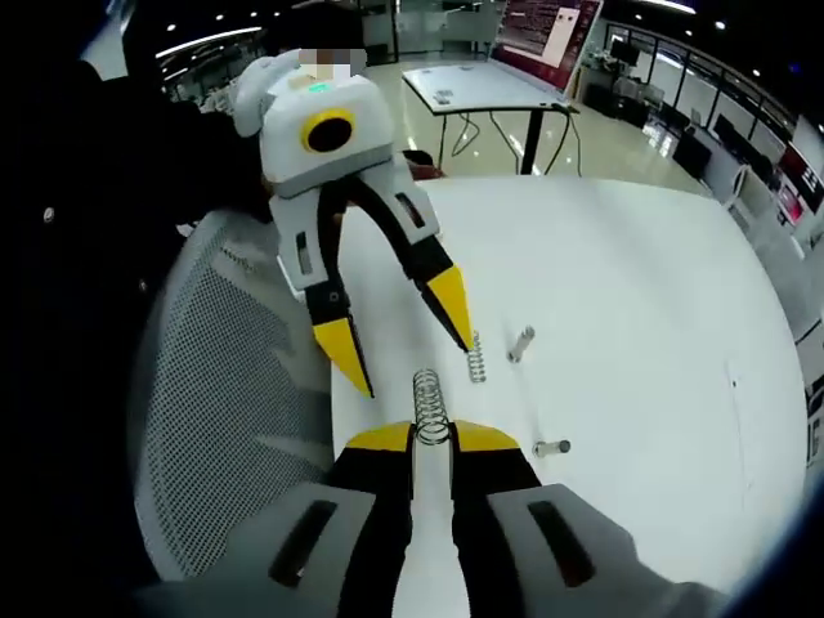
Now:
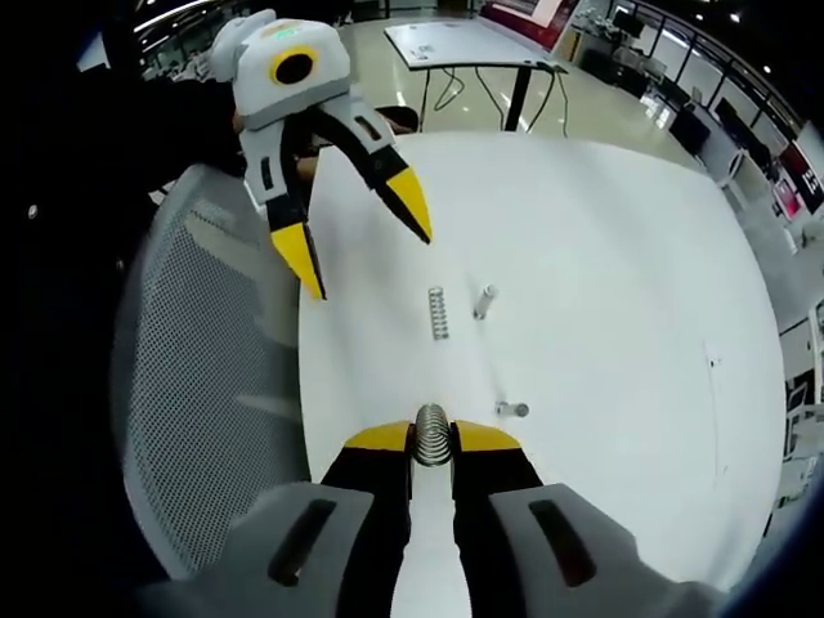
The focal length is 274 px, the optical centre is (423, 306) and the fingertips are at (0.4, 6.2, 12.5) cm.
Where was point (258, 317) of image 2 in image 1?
[289, 358]
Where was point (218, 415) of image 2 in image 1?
[245, 454]
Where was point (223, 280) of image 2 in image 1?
[251, 319]
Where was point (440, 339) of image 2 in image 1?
[477, 382]
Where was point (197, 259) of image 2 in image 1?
[226, 297]
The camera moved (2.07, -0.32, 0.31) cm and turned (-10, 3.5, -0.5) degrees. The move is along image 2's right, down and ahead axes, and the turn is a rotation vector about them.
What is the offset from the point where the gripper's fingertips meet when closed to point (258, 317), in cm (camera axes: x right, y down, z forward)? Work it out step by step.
Same point in image 1: (289, 358)
Lens distortion: too large to triangulate
Depth by eye: about 26.1 cm
Right of the camera: about -18.1 cm
Down from the camera: about 1.2 cm
From the fingertips = (right, down, depth) - fingertips = (-18.1, 1.2, 26.1) - (0.4, 6.2, 12.5) = (-18.5, -5.0, 13.6) cm
Would closing now pinch that exact spot? no
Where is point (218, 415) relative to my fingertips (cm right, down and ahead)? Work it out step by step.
Same point in image 1: (245, 454)
Lens distortion: too large to triangulate
Depth by eye: about 18.5 cm
Right of the camera: about -19.0 cm
Down from the camera: about 10.1 cm
From the fingertips = (right, down, depth) - fingertips = (-19.0, 10.1, 18.5) - (0.4, 6.2, 12.5) = (-19.4, 3.9, 6.0) cm
Would closing now pinch that exact spot? no
